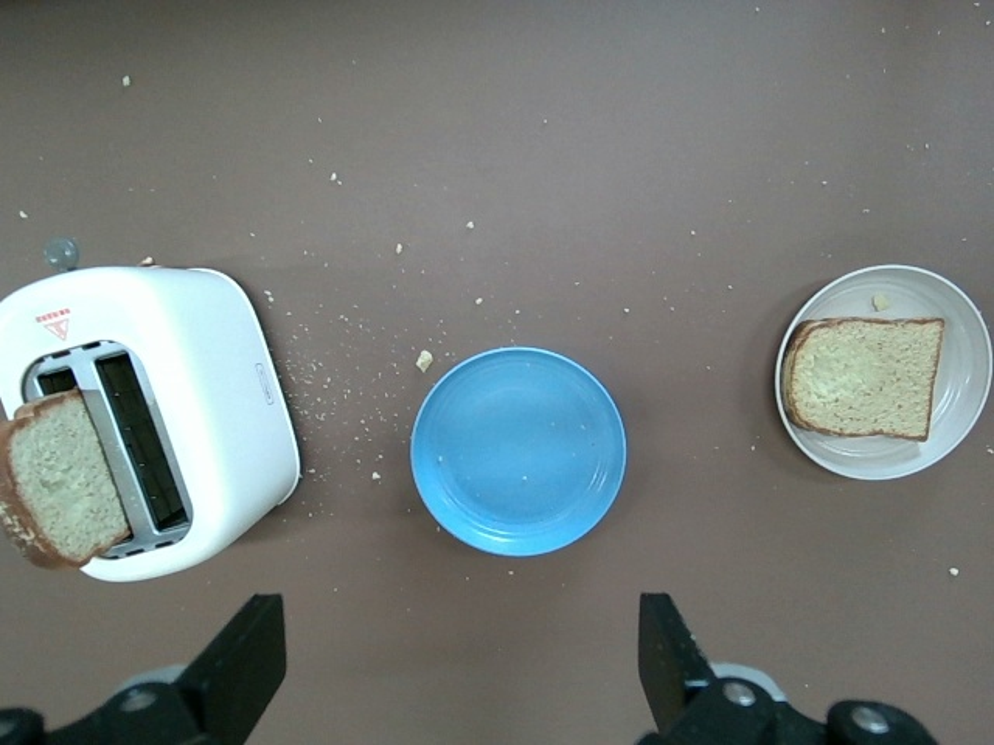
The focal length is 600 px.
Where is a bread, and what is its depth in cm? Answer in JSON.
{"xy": [858, 373], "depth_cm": 53.9}
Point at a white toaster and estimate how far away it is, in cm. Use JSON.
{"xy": [163, 353], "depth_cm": 40.5}
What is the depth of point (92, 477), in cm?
40.2
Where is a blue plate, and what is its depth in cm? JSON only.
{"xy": [519, 433], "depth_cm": 56.8}
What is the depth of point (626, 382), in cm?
56.6
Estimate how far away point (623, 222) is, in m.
0.547
